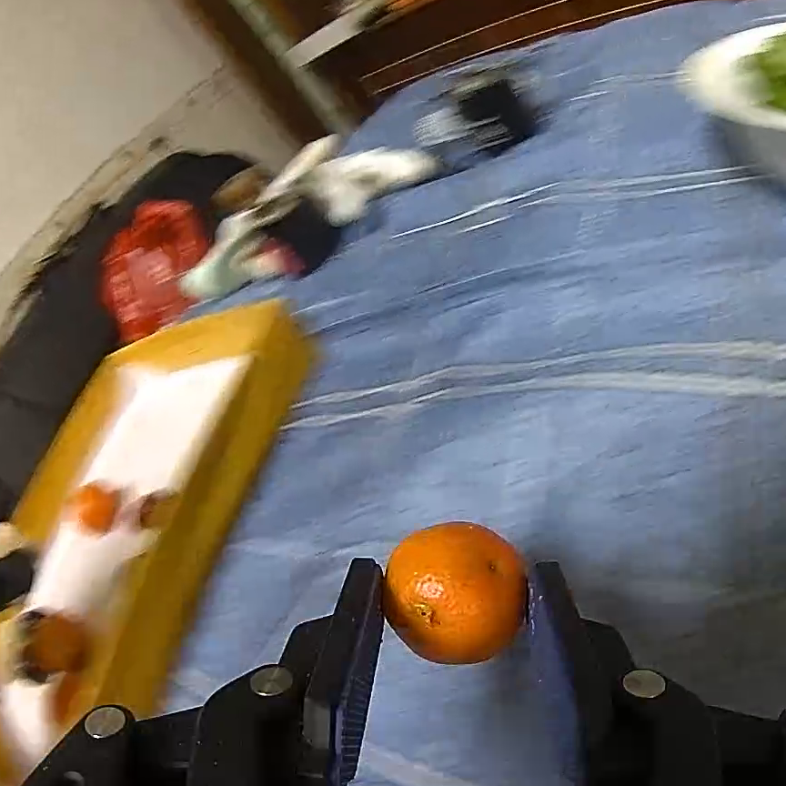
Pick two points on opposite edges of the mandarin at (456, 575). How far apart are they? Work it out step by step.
Physical size ≈ 3.3 cm
Edge pixels: (456, 521), (456, 665)
Size in the image = 665 - 521 = 144 px
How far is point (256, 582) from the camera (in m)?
0.226
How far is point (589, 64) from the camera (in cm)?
38.7
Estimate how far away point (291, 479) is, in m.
0.256
